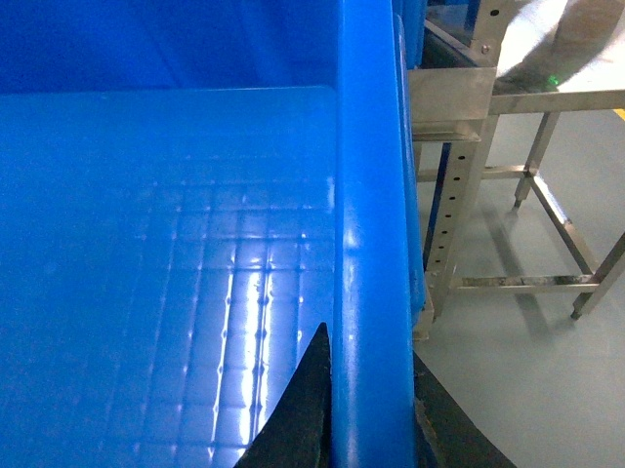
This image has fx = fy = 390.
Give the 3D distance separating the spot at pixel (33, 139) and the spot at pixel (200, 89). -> The 3D distance between the spot at pixel (33, 139) and the spot at pixel (200, 89) comes to 13.5 cm.
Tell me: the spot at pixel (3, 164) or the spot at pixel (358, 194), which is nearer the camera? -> In the comparison between the spot at pixel (3, 164) and the spot at pixel (358, 194), the closer to the camera is the spot at pixel (358, 194).
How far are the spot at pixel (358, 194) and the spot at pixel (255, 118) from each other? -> The vector from the spot at pixel (358, 194) to the spot at pixel (255, 118) has a length of 22.6 cm.
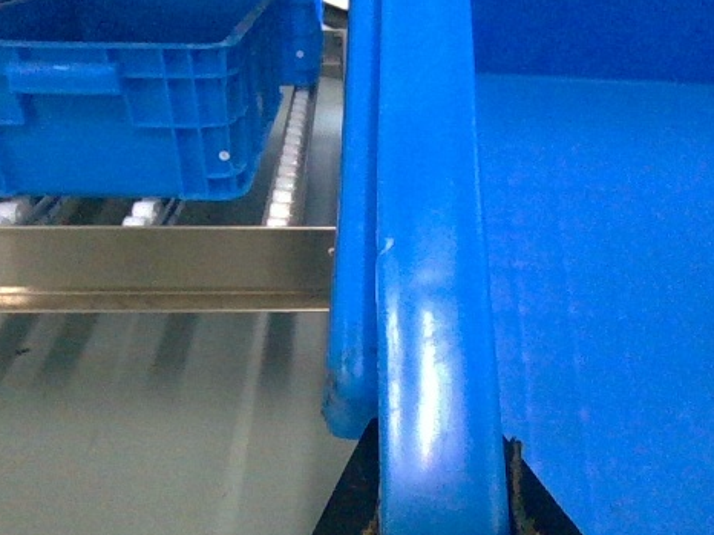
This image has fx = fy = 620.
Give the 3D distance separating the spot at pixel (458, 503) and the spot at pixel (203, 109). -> The 3D distance between the spot at pixel (458, 503) and the spot at pixel (203, 109) comes to 59.9 cm.
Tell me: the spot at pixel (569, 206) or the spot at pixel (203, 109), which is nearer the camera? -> In the comparison between the spot at pixel (569, 206) and the spot at pixel (203, 109), the closer to the camera is the spot at pixel (569, 206).
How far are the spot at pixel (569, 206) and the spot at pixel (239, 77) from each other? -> The vector from the spot at pixel (569, 206) to the spot at pixel (239, 77) has a length of 44.4 cm.
